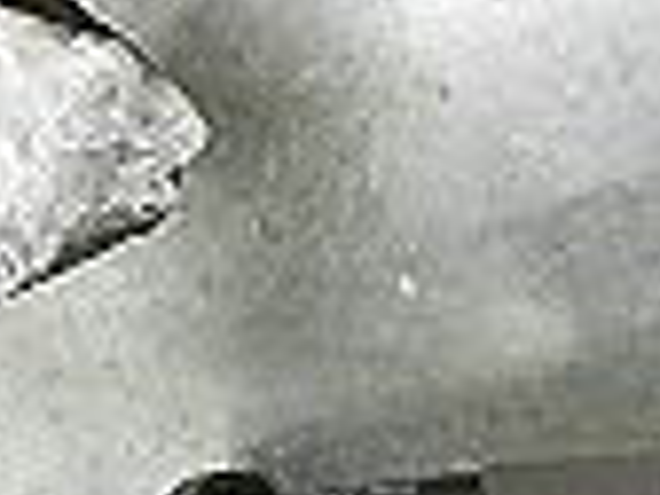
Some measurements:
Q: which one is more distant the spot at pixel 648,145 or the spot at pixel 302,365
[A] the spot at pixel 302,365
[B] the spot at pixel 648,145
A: A
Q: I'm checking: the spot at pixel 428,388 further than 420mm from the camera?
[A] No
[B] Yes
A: B
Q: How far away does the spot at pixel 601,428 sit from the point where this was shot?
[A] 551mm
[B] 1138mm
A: A
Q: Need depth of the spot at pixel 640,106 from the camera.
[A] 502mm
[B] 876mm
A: A
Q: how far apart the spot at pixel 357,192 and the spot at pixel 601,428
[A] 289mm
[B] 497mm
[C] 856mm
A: A
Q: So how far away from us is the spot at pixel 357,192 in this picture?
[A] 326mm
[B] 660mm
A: B
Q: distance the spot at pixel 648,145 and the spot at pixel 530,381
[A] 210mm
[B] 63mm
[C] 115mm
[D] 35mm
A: A
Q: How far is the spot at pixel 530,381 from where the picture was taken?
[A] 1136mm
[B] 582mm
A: B
